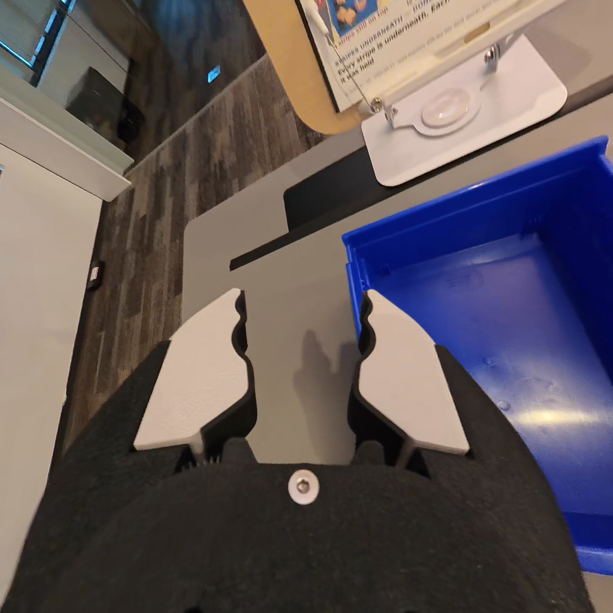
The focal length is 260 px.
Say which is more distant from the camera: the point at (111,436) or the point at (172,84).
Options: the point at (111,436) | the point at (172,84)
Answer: the point at (172,84)
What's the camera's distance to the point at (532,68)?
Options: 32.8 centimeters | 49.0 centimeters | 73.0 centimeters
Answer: 32.8 centimeters
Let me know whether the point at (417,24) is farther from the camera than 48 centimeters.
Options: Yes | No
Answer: No
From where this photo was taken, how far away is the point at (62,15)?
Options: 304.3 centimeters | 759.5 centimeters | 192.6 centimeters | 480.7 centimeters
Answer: 304.3 centimeters
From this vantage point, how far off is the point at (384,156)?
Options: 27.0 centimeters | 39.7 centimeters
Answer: 39.7 centimeters
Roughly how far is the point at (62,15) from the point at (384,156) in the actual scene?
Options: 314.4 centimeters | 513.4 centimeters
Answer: 513.4 centimeters
